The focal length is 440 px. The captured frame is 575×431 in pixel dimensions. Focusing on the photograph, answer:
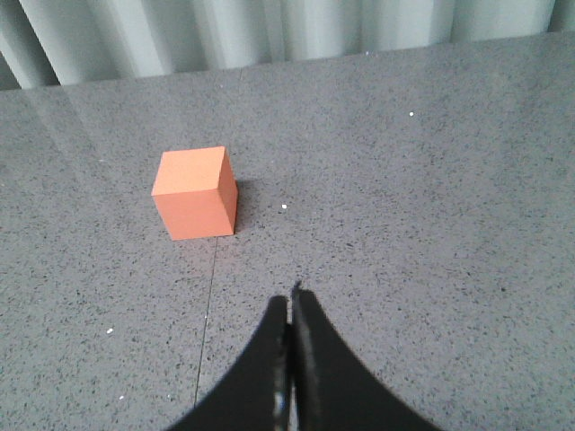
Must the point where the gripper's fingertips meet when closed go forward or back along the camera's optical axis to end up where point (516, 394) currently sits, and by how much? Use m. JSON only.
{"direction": "forward", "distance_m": 0.179}

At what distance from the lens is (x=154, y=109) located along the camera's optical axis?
599 millimetres

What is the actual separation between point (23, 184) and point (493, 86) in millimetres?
571

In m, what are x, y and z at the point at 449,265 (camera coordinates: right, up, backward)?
(0.138, -0.050, -0.372)

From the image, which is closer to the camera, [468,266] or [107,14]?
[468,266]

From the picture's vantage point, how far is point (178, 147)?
1.742 ft

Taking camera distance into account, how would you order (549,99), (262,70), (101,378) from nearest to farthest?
(101,378) → (549,99) → (262,70)

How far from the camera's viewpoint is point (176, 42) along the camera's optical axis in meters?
0.65

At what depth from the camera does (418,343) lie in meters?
0.33

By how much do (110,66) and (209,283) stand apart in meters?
0.47

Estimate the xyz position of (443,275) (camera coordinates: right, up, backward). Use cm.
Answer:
(13.1, -5.8, -36.6)

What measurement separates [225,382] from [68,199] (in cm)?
46.9

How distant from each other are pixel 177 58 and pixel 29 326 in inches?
17.29

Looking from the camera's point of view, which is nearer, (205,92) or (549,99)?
(549,99)

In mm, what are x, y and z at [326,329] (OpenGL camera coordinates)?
(9, -26, -92)

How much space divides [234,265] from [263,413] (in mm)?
336

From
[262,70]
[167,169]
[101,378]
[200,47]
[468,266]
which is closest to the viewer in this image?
[101,378]

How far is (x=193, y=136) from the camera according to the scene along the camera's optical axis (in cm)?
54.6

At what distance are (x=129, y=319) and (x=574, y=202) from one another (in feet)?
1.33

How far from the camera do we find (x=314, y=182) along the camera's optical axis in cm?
46.2

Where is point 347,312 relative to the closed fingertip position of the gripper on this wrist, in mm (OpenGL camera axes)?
(47, -54, -235)

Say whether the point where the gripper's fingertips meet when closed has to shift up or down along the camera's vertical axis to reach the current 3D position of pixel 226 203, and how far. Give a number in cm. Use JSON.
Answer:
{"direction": "up", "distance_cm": 3.4}

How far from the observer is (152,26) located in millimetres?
619

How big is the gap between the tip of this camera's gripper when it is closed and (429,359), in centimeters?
23.9

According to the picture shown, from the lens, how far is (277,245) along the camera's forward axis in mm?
408

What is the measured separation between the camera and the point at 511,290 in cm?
35.0
